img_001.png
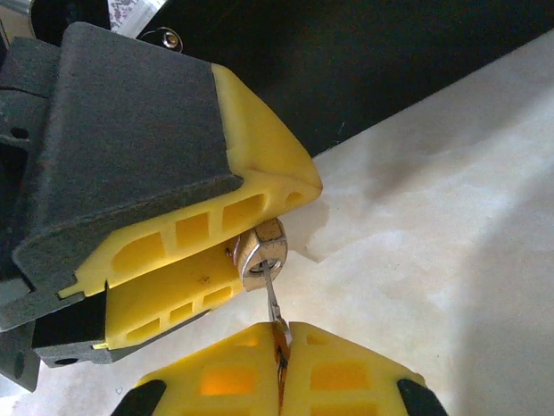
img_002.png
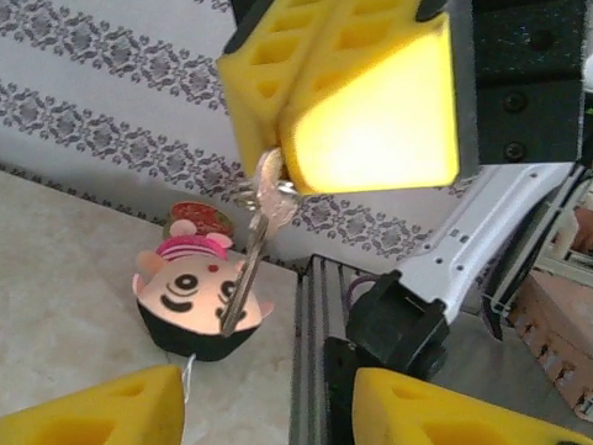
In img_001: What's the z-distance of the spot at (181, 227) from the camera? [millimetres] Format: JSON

{"value_mm": 71}

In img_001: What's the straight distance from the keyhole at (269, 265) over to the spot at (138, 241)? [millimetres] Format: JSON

{"value_mm": 43}

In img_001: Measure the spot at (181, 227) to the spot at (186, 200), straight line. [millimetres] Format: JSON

{"value_mm": 11}

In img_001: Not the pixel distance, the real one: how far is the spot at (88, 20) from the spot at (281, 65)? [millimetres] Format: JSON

{"value_mm": 73}

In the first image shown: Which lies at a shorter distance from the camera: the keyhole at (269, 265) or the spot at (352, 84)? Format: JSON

{"value": "keyhole at (269, 265)"}

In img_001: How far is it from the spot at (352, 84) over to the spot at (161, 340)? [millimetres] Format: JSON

{"value_mm": 151}

